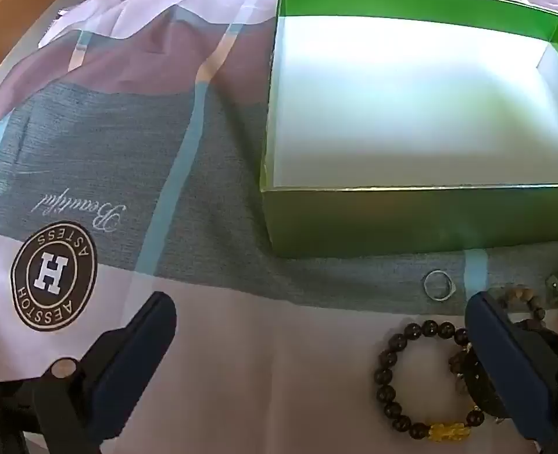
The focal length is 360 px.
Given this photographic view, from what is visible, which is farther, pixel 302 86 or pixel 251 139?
pixel 302 86

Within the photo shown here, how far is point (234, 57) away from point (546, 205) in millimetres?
279

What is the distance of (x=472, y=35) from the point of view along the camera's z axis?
0.851 ft

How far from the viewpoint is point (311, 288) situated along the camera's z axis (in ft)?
0.653

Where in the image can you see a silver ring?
(437, 284)

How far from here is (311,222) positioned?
0.547 feet

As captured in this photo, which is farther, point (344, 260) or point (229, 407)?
point (344, 260)

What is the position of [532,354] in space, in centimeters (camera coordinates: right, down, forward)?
(6.0, 3.3, 6.7)

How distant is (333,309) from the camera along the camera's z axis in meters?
0.193

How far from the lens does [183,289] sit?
0.671 feet

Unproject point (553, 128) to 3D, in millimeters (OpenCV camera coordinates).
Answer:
(240, -82, 238)

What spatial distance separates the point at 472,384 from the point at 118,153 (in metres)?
0.285

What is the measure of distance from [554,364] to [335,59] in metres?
0.291

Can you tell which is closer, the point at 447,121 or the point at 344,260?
the point at 344,260

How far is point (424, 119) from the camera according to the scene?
0.250m

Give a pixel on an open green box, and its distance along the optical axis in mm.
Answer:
[465,219], 163 mm

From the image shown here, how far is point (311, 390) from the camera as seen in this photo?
0.174 metres

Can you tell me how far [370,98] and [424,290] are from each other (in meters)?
0.158

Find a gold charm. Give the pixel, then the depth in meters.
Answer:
[449, 432], 0.150 meters

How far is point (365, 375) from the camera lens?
0.573 ft
